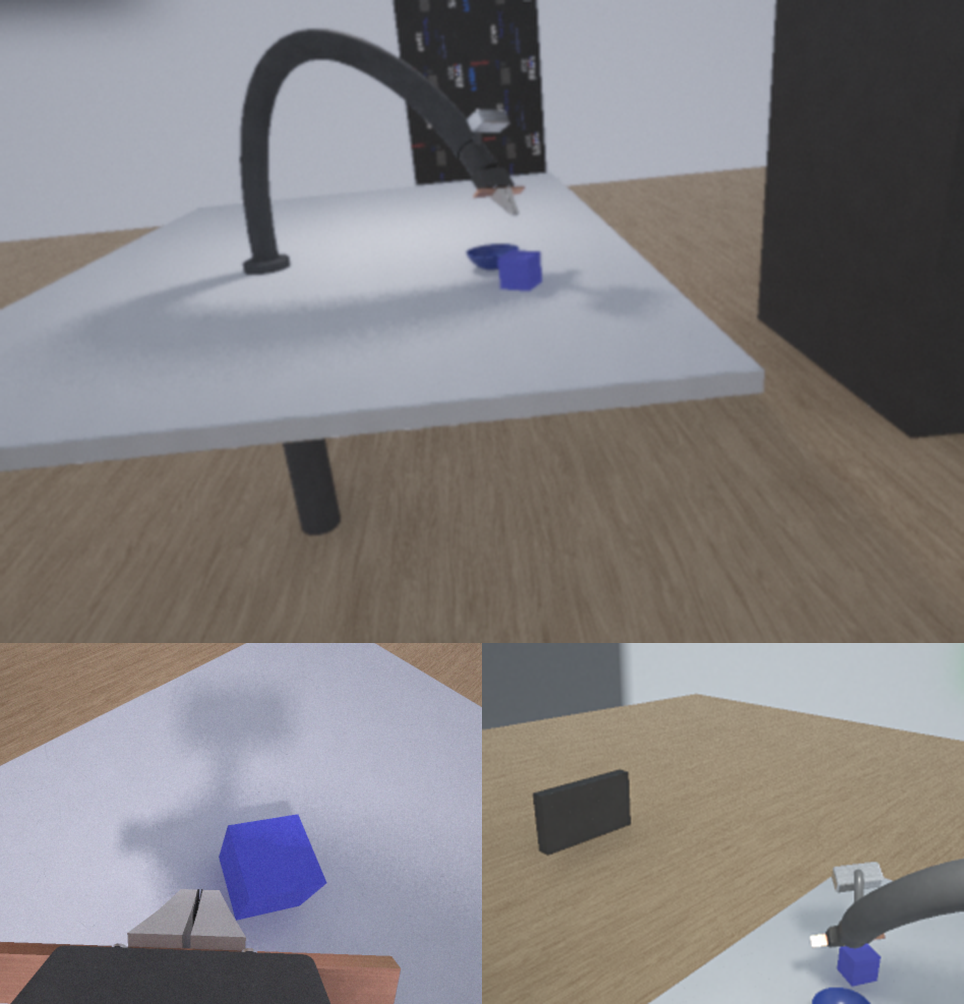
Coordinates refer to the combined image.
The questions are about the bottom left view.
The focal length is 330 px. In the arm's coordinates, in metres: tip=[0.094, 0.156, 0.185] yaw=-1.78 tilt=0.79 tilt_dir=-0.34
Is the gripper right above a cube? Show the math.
Cube: pixel (268, 866)
Going straight down, the gripper lands at: (190, 939)
Offset right in the picture ≈ 0.043 m
Offset up in the picture ≈ 0.037 m
Picture right, in the arm's axes = (cos(yaw), sin(yaw)) = (cos(-1.78), sin(-1.78)) = (-0.208, -0.978)
Picture up, in the arm's axes = (-sin(yaw), cos(yaw)) = (0.978, -0.208)
Move = offset right × picture right + offset up × picture up = 0.043 × (-0.208, -0.978) + 0.037 × (0.978, -0.208) = (0.027, -0.050) m
New position = tip + move = (0.094, 0.156) + (0.027, -0.050) = (0.121, 0.106) m
Length of the move = √(0.027² + (-0.050)²) = 0.057 m
Lined up (within 0.02 m)? 0.057 ≥ 0.02, so no
